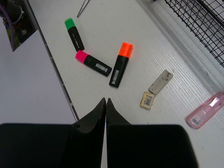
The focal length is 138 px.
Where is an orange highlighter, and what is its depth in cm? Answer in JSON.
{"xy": [120, 66], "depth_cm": 31.4}
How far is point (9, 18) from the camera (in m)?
0.440
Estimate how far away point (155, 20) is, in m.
0.316
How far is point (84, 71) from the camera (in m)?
0.362
